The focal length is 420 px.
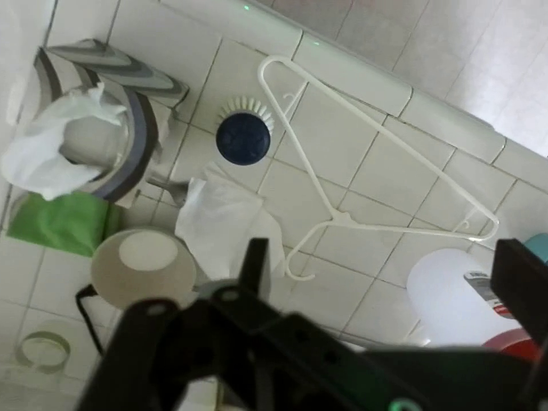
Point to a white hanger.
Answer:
(341, 218)

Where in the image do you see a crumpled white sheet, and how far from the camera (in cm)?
(218, 220), 53.6 cm

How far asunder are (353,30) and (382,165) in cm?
96.6

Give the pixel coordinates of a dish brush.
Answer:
[243, 138]

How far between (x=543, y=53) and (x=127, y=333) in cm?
172.7

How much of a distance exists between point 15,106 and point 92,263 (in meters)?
0.199

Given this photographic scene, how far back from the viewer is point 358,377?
0.250ft

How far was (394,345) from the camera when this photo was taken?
686 mm

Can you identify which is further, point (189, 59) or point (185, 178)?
point (185, 178)

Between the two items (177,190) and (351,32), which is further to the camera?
(351,32)

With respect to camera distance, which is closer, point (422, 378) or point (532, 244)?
point (422, 378)

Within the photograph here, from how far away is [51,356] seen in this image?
0.605 metres

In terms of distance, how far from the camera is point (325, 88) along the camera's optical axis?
1.654 ft

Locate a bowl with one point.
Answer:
(133, 274)

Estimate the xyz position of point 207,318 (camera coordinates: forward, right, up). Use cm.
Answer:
(11.3, -1.8, -3.0)

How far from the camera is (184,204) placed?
21.55 inches

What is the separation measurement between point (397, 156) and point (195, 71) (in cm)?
27.6

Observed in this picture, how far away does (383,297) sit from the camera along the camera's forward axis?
0.643 metres

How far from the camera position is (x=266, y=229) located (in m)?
0.573

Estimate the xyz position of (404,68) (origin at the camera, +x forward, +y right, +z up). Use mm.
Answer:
(1414, 449, 471)

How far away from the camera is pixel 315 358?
84 mm
